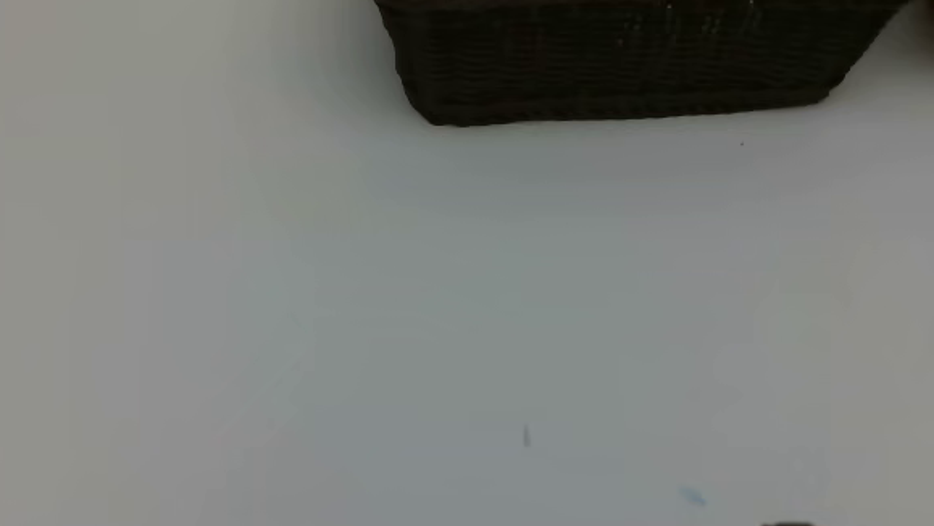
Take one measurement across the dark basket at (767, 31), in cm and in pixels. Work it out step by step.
Real span ≈ 22.7 cm
Opposite edges: (387, 28), (881, 28)
Span in the image = 881 − 387 = 494 px
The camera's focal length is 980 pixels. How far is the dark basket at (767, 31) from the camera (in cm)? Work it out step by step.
Distance = focal length × real span / span in the image = 980 × 22.7 / 494 = 45.0 cm
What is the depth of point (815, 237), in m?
0.491
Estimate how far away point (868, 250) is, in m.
0.486
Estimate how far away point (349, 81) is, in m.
0.564
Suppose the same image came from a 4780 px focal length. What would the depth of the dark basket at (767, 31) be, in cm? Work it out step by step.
Distance = focal length × real span / span in the image = 4780 × 22.7 / 494 = 219.6 cm
